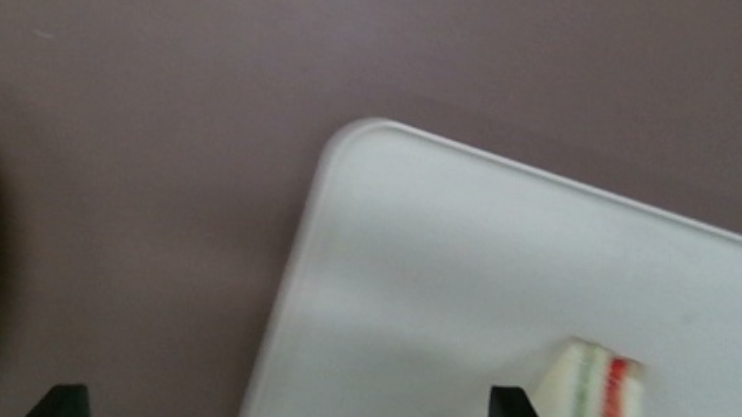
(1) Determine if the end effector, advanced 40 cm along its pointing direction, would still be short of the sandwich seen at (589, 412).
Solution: no
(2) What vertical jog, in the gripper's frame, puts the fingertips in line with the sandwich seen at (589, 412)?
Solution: down by 12.5 cm
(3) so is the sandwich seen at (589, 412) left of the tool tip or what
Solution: no
